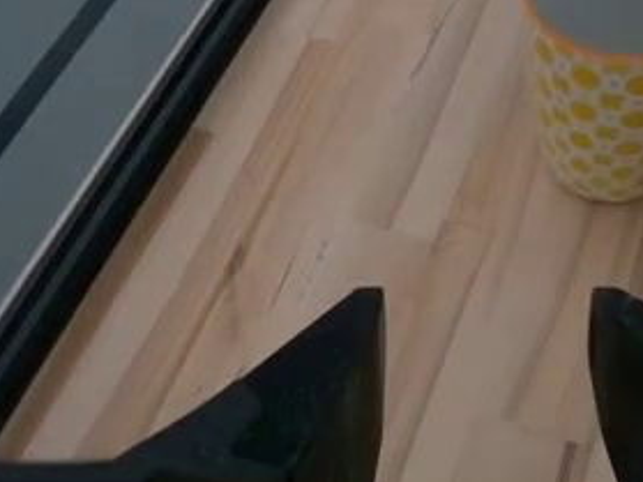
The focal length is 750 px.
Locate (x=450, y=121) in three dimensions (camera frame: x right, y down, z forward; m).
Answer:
(0.069, -0.063, 0.386)

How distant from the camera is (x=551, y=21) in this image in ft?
0.932

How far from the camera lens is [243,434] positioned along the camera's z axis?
6.7 centimetres

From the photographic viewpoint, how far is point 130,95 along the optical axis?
162.5 cm

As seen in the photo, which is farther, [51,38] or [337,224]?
[51,38]

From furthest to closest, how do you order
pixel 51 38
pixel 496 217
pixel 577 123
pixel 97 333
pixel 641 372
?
pixel 51 38, pixel 97 333, pixel 496 217, pixel 577 123, pixel 641 372

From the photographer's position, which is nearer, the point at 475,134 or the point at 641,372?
the point at 641,372

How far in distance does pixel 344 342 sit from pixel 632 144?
0.250m

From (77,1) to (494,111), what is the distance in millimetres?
1666

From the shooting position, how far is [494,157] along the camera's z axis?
14.52 inches

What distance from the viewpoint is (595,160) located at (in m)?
0.312

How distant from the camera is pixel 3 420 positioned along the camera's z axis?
1.213ft

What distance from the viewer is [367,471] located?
91 millimetres

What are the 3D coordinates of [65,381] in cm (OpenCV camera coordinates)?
(-11.7, 6.5, 37.2)

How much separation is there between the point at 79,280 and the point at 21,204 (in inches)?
49.60

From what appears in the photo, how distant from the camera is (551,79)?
290mm

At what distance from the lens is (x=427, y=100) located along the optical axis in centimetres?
39.5

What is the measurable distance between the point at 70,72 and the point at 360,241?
1502 millimetres

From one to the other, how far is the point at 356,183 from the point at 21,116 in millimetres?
1464

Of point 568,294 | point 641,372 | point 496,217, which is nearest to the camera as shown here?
point 641,372

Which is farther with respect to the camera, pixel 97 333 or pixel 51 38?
pixel 51 38

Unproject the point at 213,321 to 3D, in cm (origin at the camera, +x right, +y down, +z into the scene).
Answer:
(-4.9, 3.8, 36.7)

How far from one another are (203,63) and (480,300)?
0.686ft
